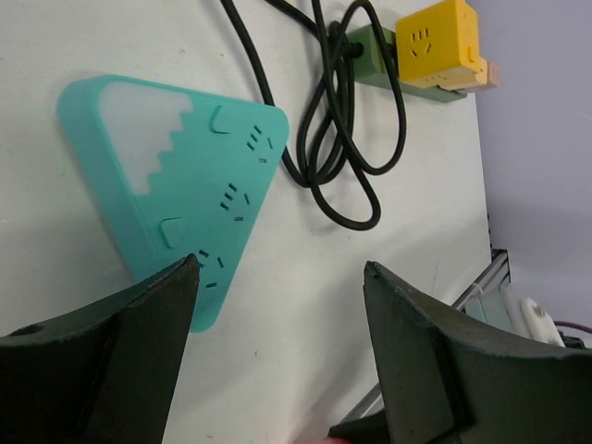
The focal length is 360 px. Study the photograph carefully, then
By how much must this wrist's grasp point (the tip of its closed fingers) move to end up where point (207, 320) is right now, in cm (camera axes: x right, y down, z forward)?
(-4.2, 3.6, 5.1)

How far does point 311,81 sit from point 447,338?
0.919 ft

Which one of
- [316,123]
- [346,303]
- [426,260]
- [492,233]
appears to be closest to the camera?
[316,123]

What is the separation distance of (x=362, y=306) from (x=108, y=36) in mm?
299

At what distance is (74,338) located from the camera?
69 mm

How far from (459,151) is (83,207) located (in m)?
0.528

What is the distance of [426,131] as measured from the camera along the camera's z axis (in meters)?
0.472

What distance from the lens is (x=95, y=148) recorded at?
0.152 metres

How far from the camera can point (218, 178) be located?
0.654 ft

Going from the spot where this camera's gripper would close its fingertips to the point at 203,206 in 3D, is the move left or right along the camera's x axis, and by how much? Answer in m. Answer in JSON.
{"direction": "left", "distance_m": 0.043}

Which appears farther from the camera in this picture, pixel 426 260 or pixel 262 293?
pixel 426 260

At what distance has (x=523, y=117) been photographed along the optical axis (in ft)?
2.087

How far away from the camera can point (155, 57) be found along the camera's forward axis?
0.697 ft

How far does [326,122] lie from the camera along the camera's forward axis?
0.314 m

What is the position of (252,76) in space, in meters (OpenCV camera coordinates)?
(-0.031, -0.109, 0.265)

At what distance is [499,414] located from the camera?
5.6cm

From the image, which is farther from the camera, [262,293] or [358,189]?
[358,189]

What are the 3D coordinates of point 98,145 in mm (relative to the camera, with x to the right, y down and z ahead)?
(-83, -33, 151)

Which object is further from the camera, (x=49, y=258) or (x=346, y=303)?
(x=346, y=303)

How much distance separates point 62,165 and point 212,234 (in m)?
0.081

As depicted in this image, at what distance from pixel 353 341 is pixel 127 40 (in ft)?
0.996

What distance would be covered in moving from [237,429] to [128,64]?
244 mm

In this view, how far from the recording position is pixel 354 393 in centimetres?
35.0

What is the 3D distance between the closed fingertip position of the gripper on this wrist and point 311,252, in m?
0.160

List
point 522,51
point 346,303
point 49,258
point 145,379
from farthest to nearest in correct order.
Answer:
point 522,51
point 346,303
point 49,258
point 145,379

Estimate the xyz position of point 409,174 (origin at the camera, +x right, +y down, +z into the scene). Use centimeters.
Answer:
(13.8, -6.0, 43.5)

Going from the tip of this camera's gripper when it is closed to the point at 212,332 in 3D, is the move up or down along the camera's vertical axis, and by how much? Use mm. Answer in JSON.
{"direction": "down", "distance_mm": 53}
